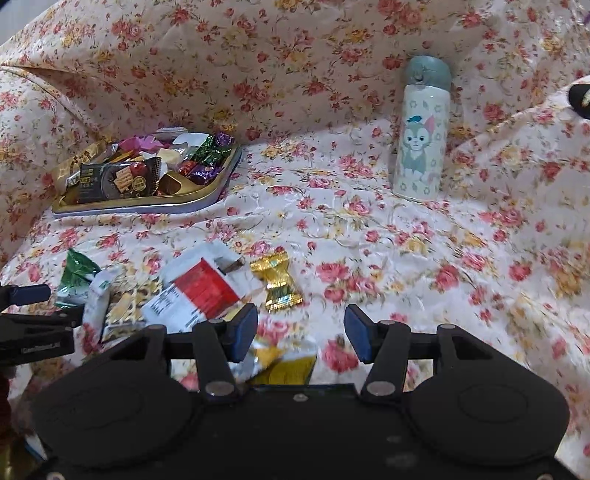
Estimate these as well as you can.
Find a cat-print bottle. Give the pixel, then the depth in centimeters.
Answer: (x=420, y=147), 30.8 cm
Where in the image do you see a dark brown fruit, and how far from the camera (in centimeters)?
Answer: Dark brown fruit not found.
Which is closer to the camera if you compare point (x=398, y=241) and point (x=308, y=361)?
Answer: point (x=308, y=361)
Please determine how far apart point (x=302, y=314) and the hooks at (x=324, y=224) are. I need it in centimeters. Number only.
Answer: Hooks not found.
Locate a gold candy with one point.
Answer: (x=276, y=280)
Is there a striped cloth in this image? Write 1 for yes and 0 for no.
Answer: 0
